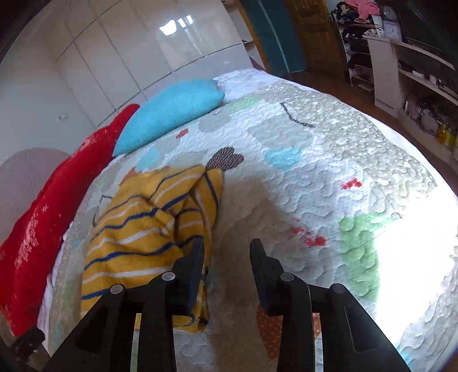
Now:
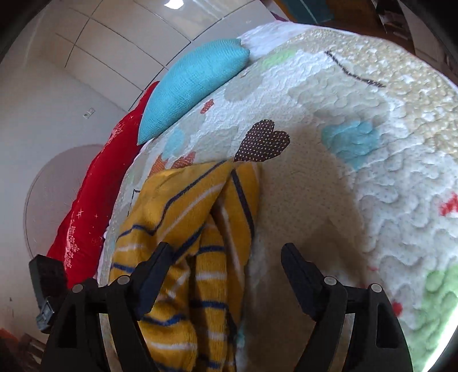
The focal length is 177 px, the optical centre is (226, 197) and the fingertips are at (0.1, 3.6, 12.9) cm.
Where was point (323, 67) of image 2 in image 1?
[276, 114]
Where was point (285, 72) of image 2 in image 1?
[248, 115]
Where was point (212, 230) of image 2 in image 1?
[190, 201]
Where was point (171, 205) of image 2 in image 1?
[163, 182]
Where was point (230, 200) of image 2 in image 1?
[202, 188]
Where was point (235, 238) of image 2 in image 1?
[207, 207]
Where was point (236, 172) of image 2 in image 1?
[207, 173]
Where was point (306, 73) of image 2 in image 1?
[263, 117]
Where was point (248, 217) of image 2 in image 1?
[215, 198]
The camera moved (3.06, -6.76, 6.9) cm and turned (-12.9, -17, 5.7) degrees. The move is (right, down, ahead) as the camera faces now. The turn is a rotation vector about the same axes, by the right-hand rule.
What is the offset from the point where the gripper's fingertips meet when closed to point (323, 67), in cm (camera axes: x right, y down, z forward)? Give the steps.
Same point in image 1: (276, 114)
Lens distortion: too large to triangulate
Depth ~ 16.3 cm
Right of the camera ~ 13.3 cm
Down from the camera ~ -17.6 cm
Offset = (right, down, depth) - fingertips = (13.3, -17.6, 16.3) - (0.1, 3.6, 12.9) = (13.2, -21.2, 3.4) cm
Between the fingers? no
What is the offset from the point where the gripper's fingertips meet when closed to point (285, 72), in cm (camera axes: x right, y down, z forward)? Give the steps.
Same point in image 1: (248, 115)
Lens distortion: too large to triangulate
Depth ~ 21.5 cm
Right of the camera ~ 9.4 cm
Down from the camera ~ -19.7 cm
Offset = (right, down, depth) - fingertips = (9.4, -19.7, 21.5) - (0.1, 3.6, 12.9) = (9.3, -23.3, 8.6) cm
Between the fingers? no
